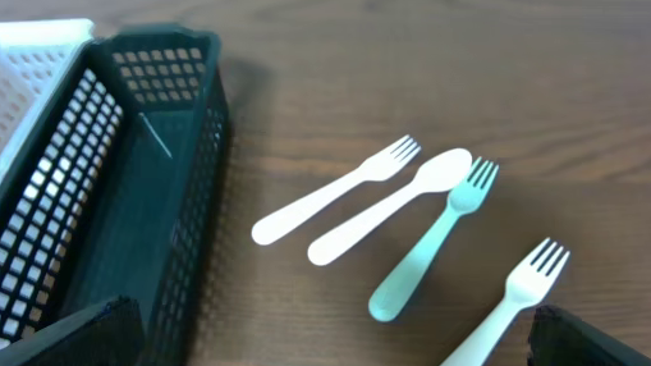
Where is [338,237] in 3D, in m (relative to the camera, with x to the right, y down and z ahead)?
(0.010, 0.043, 0.327)

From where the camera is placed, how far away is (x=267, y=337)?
0.290m

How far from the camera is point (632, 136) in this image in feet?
1.170

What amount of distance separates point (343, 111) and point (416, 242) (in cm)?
15.2

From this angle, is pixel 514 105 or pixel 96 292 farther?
pixel 514 105

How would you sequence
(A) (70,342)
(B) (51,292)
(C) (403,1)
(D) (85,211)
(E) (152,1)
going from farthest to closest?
(E) (152,1) → (C) (403,1) → (D) (85,211) → (B) (51,292) → (A) (70,342)

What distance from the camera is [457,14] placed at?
47.4cm

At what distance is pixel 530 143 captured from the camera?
1.189 ft

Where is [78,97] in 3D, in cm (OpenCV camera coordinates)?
(-20.9, -7.2, 35.2)

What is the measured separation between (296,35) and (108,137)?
23.1 cm

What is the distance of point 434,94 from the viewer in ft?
1.333

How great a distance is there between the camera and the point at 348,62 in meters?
0.445

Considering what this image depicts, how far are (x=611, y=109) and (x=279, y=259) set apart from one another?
331mm

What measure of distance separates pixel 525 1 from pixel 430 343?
0.411 meters

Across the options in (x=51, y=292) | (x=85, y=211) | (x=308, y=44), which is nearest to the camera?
(x=51, y=292)

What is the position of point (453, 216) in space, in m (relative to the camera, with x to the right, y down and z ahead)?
(0.101, 0.027, 0.326)

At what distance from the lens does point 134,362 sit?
0.322ft

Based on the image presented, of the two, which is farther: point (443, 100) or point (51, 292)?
point (443, 100)

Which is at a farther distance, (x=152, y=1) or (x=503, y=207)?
(x=152, y=1)

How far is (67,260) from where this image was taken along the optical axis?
1.070ft

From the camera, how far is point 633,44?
422 mm

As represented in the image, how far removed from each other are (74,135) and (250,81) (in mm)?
173

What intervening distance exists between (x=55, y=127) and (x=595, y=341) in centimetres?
36.6
